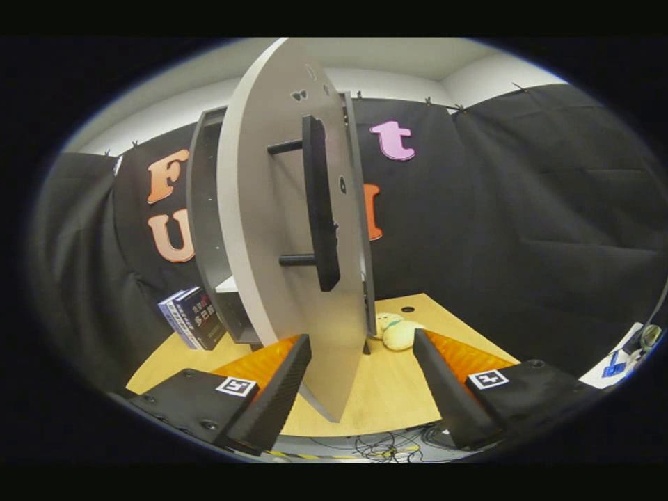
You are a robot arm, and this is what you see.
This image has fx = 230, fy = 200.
For the wooden table near (386, 396) versus pixel (442, 239), closer to the camera is the wooden table near (386, 396).
The estimated distance from pixel (426, 299) to the grey cabinet near (204, 209) is 103.6 centimetres.
Pixel (486, 267) and the pale plush toy near (396, 332) sit about 73.0 centimetres from each other.
The depth of the pale plush toy near (396, 332) is 67.8 centimetres.
The distance from the camera to pixel (486, 267) exceeds that to pixel (529, 157) by 35.2 centimetres.
The grey cabinet near (204, 209) has a depth from the camera of 50.8 centimetres.
In the real scene, pixel (451, 208) and the wooden table near (386, 396) are separated by 102.0 centimetres, point to point.
